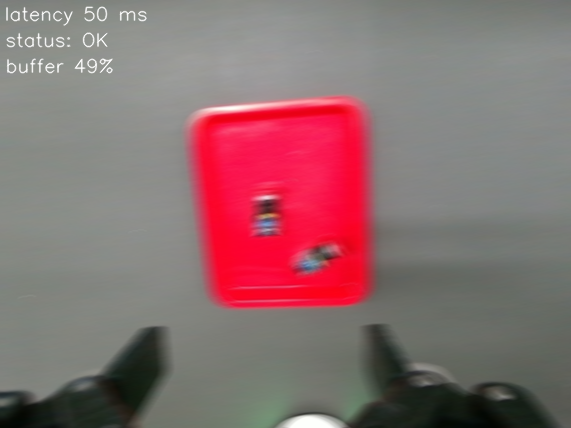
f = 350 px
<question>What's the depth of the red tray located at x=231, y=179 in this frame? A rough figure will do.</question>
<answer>Approx. 57 centimeters.</answer>
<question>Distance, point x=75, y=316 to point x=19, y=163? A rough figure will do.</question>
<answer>Approx. 30 centimeters.</answer>
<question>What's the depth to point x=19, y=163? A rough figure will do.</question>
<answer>Approx. 60 centimeters.</answer>
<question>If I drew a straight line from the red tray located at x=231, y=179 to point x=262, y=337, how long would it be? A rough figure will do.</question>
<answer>Approx. 30 centimeters.</answer>
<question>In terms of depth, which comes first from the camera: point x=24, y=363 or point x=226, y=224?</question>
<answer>Point x=226, y=224.</answer>
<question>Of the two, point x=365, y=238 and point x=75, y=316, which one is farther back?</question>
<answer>Point x=75, y=316.</answer>
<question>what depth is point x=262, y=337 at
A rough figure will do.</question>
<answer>Approx. 64 centimeters.</answer>
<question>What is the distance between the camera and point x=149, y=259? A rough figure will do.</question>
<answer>Approx. 62 centimeters.</answer>
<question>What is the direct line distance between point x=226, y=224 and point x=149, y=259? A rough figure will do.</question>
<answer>Approx. 16 centimeters.</answer>
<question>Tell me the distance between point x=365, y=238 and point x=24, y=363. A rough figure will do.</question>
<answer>Approx. 73 centimeters.</answer>
